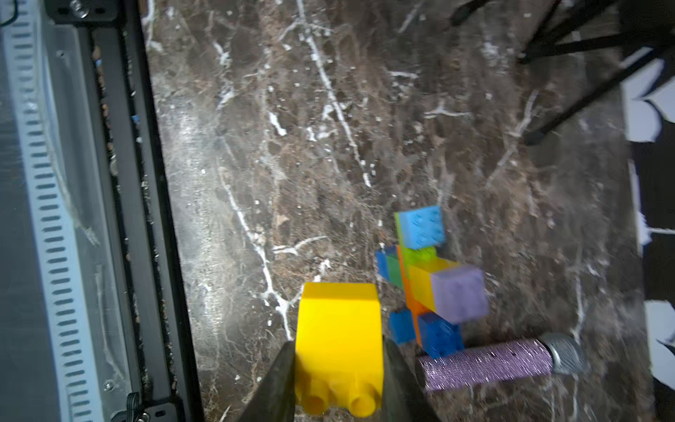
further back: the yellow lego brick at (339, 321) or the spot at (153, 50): the spot at (153, 50)
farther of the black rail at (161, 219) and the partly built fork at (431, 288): the black rail
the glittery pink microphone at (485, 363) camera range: 12.4 inches
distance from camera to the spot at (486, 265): 14.0 inches
